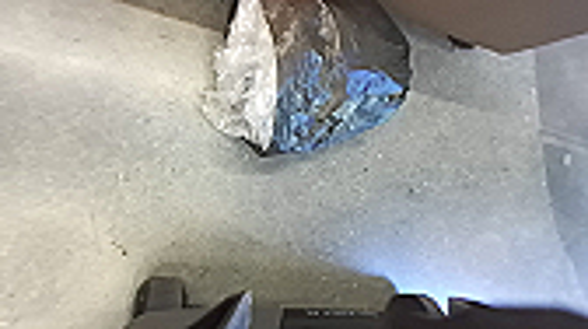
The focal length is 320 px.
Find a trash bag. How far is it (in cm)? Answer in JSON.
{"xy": [313, 64], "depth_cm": 49.3}
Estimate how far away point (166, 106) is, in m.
0.600
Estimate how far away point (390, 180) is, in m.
0.829
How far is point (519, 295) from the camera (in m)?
1.057
